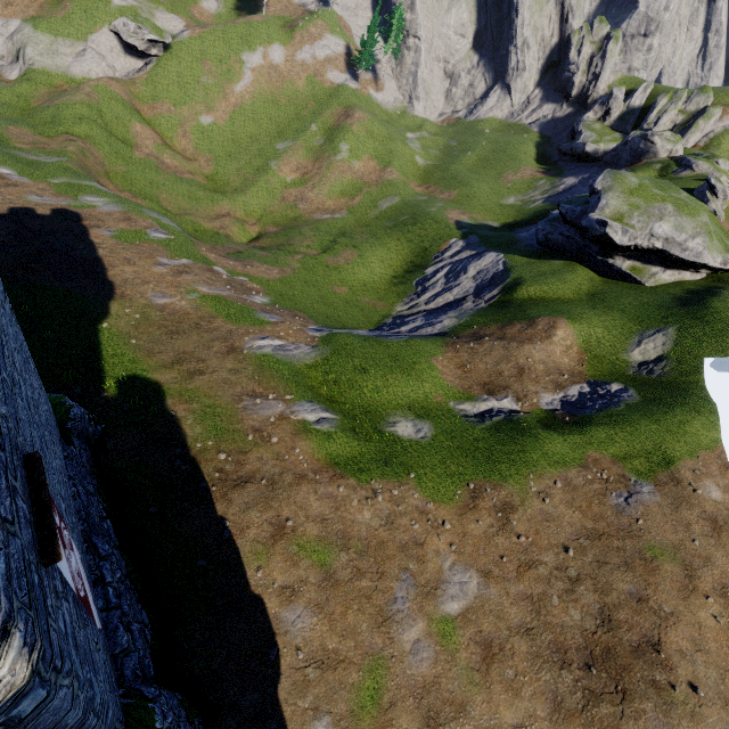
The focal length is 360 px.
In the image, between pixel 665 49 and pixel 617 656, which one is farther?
pixel 665 49

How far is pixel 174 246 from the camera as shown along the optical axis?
99.7 feet

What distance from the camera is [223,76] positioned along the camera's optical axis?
55.5 m

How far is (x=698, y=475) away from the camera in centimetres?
1761

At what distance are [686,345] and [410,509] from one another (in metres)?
22.2

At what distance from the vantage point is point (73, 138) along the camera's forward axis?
130 feet

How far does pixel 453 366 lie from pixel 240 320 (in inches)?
588

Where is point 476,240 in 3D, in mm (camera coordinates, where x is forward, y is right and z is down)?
(41250, 12697, -13986)

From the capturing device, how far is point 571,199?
35500mm

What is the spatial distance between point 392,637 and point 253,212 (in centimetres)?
5046

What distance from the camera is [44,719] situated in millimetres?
3955

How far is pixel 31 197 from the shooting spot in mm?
28844

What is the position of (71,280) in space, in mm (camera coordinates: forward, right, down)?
(22797, -18344, -5236)

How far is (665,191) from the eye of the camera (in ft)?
101

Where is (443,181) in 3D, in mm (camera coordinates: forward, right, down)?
(56750, 12325, -28464)

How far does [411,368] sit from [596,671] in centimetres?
1590

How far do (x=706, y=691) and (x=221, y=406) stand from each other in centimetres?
2094

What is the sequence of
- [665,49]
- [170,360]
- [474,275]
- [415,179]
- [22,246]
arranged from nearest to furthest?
[170,360] < [22,246] < [474,275] < [415,179] < [665,49]

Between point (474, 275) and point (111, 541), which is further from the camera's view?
point (474, 275)

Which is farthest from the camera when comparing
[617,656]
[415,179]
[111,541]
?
[415,179]

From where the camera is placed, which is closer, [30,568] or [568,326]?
[30,568]

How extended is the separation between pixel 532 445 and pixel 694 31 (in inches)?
4449

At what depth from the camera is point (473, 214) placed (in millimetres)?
49750
